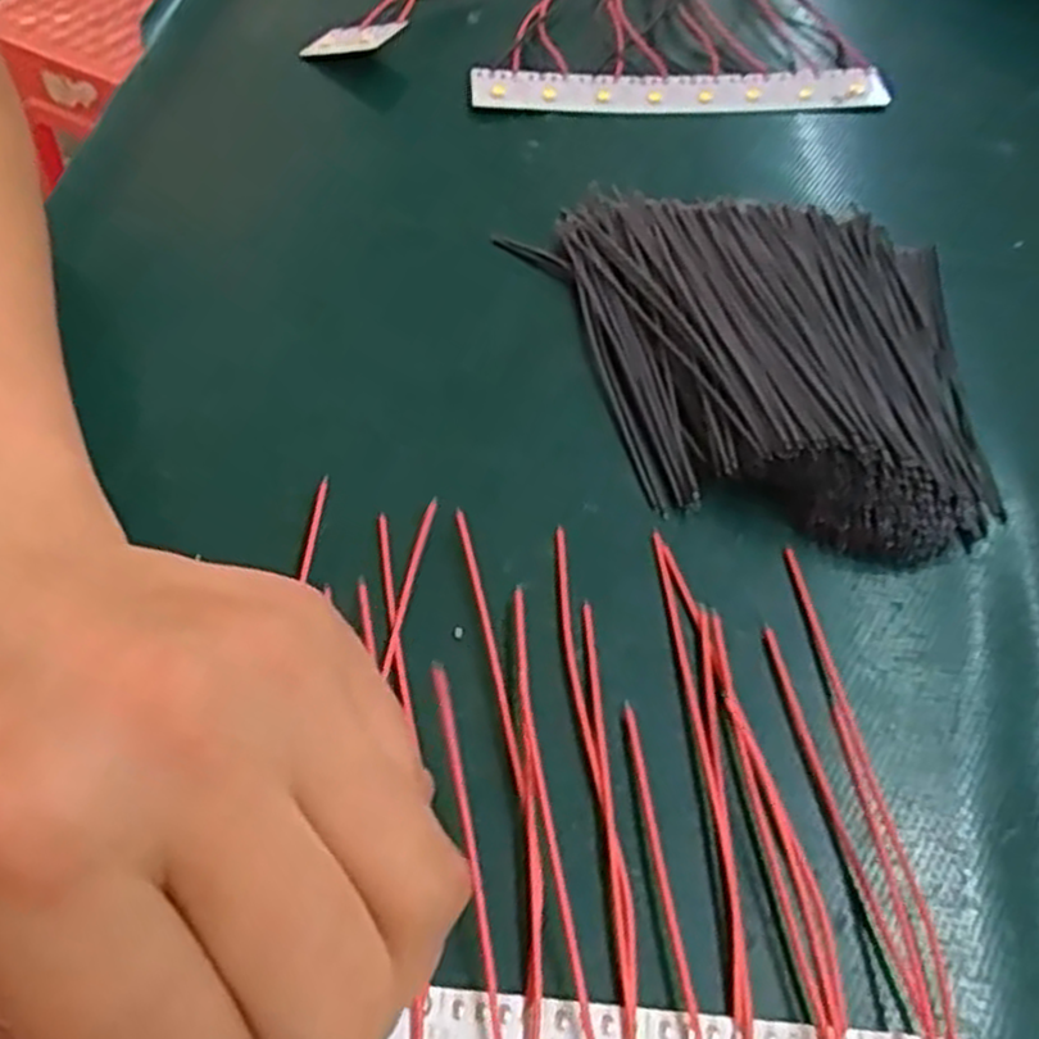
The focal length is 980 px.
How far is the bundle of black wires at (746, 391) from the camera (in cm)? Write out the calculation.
Edge pixels: (493, 241), (1003, 520)
Real size ≈ 16.4 cm
Size in the image = √((1003 - 493)² + (520 - 241)²) = 581 px
Distance from the camera = focal length × real size / size in the image = 980 × 16.4 / 581 = 27.7 cm
